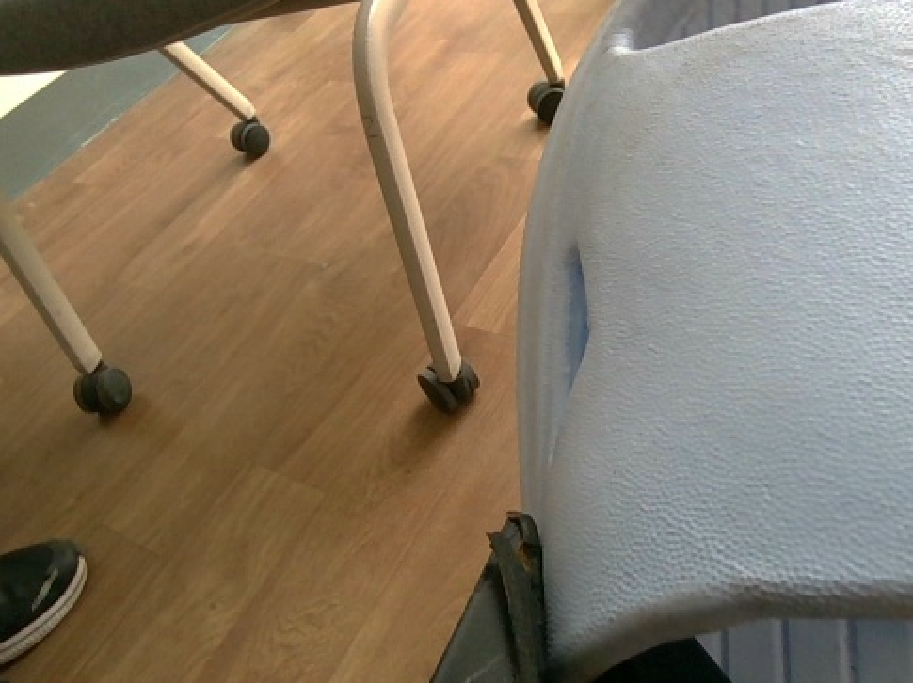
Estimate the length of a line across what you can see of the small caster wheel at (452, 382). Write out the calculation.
Physical span ≈ 5.1 cm
Opposite edges: (428, 398), (472, 369)
Apparent span = √((472 - 428)² + (398 - 369)²) = 53 px
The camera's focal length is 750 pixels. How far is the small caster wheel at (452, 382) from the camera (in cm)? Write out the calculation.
Distance = focal length · physical span / apparent span = 750 · 5.1 / 53 = 72.2 cm
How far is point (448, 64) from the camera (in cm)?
120.1
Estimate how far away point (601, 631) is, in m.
0.066
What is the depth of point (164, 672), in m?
0.626
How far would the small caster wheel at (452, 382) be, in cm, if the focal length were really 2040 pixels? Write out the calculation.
Distance = focal length · physical span / apparent span = 2040 · 5.1 / 53 = 196.3 cm
